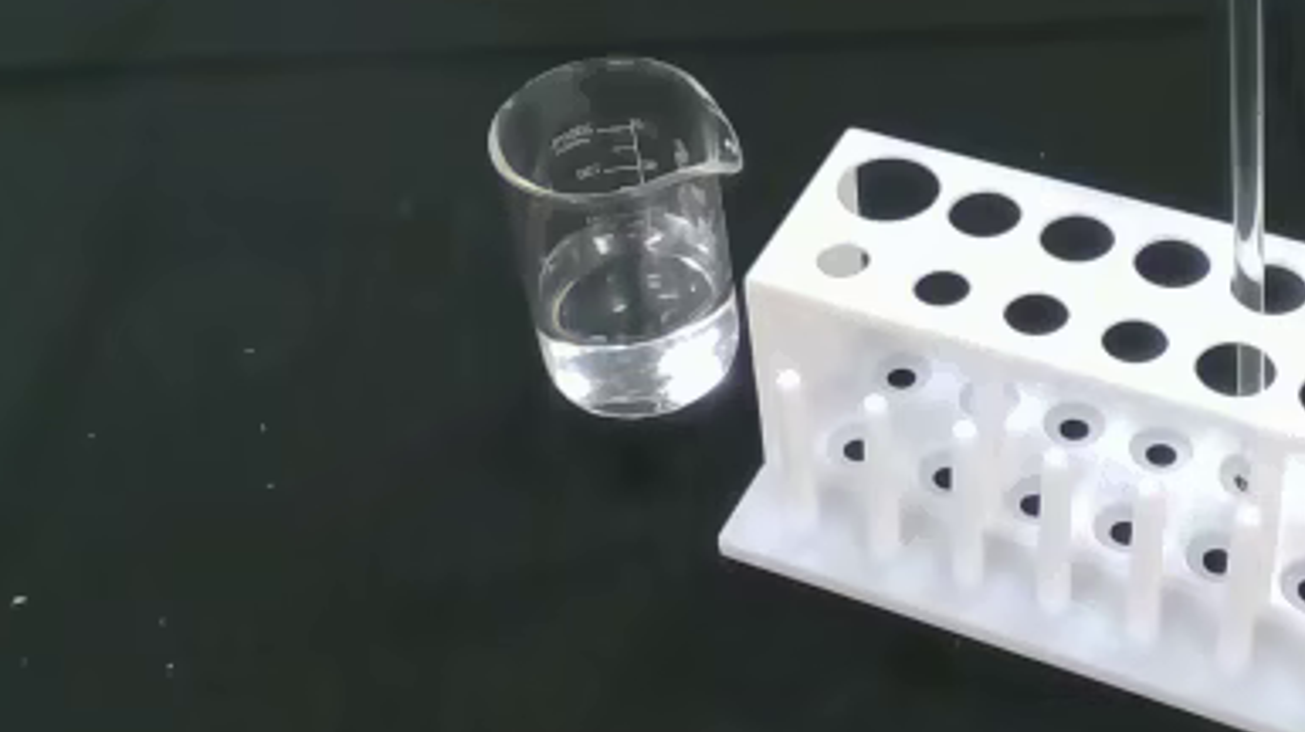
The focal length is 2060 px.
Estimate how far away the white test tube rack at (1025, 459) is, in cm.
57.7
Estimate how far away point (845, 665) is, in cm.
58.7
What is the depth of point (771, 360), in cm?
60.2
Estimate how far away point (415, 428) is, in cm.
65.8
